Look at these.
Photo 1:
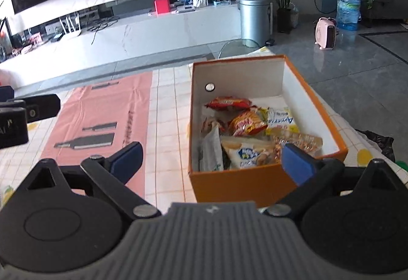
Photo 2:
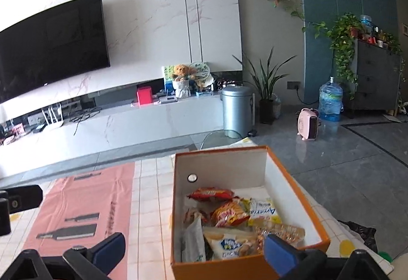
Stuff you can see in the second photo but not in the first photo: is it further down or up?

Up.

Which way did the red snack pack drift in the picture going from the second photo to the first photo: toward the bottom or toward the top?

Toward the top.

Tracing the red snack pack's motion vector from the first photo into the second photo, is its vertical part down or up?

Down.

